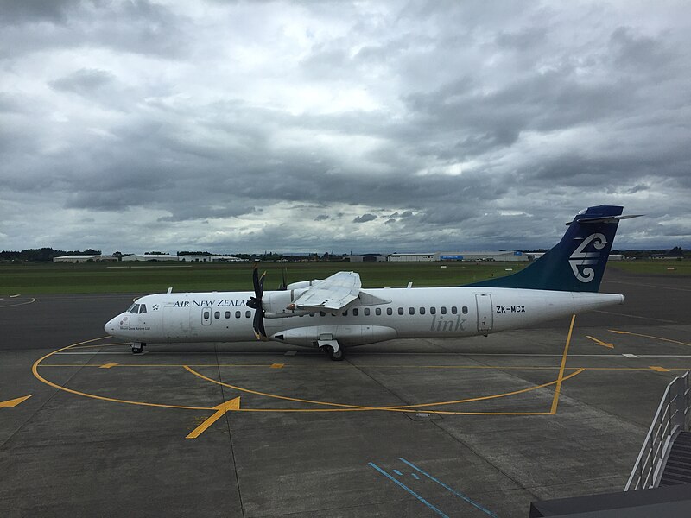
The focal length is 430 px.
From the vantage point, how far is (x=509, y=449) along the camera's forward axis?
1135cm

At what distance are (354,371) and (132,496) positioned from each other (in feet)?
37.4

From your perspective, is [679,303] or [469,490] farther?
[679,303]

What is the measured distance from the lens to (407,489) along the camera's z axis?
9453 millimetres

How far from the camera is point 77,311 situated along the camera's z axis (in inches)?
1543

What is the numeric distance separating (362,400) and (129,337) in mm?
14522

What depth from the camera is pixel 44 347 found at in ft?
82.0

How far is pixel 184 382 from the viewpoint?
18.0 m

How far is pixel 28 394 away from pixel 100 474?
887cm

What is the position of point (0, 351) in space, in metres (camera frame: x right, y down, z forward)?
(-19.26, 5.18, 23.98)

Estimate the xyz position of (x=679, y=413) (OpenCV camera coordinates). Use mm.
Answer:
(7453, 3442, 9594)

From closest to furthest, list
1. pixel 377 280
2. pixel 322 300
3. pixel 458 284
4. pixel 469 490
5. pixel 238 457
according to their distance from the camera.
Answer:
pixel 469 490 < pixel 238 457 < pixel 322 300 < pixel 458 284 < pixel 377 280

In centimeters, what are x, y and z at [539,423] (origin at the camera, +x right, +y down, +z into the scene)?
(592, 502, 1311)

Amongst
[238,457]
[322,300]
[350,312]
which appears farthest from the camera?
[350,312]

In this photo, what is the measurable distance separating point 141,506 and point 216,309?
14389 mm

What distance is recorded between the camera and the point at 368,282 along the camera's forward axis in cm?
6650

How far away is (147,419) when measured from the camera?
13867mm

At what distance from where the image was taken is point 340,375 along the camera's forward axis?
19047 mm

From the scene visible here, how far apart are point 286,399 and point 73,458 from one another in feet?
22.0

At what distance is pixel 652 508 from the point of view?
10.2 ft

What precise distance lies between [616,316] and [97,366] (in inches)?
1442

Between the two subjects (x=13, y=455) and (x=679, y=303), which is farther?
(x=679, y=303)

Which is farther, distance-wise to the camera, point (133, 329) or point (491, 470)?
point (133, 329)
